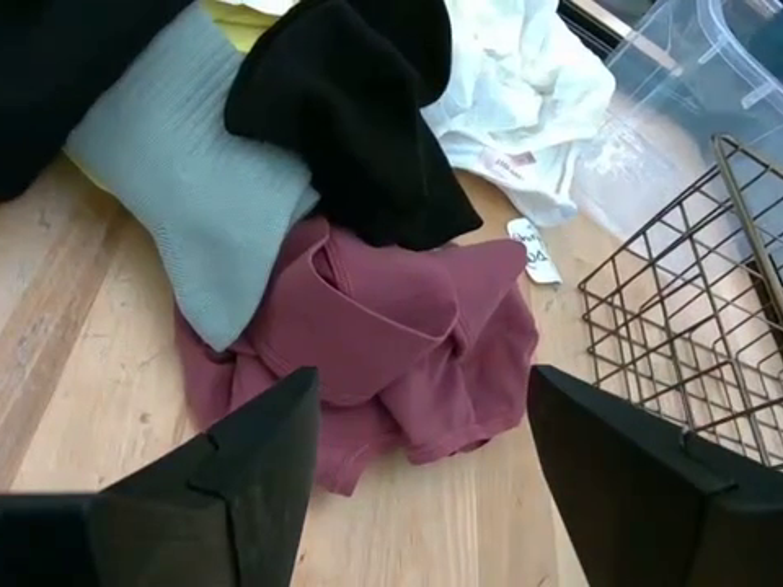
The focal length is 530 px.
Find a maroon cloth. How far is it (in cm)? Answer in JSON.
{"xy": [402, 353], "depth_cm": 19.5}
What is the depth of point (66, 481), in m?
0.178
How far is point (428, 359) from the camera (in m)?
0.225
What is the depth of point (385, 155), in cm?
21.8
